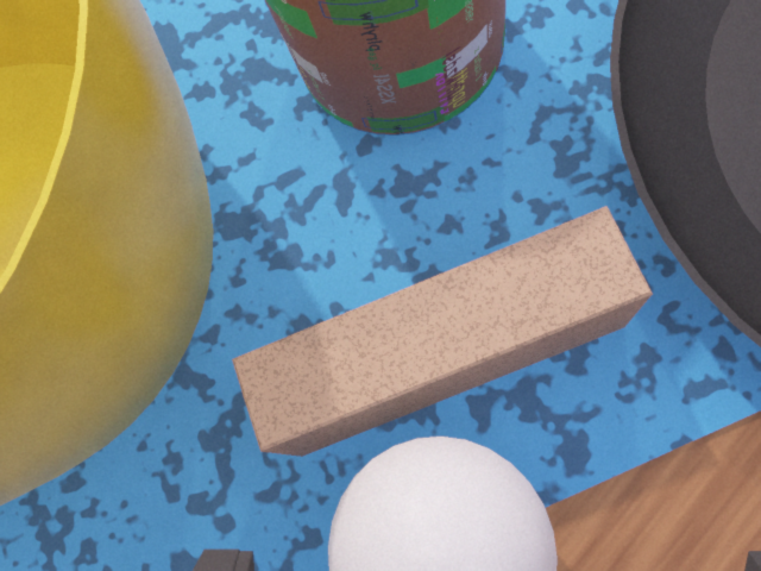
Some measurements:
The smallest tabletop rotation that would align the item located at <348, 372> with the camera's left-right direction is 21 deg.
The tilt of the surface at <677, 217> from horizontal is 37 deg.
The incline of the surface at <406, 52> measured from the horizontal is 90 deg.
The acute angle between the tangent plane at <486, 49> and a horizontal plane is 90 deg.
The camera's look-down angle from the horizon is 72 deg.
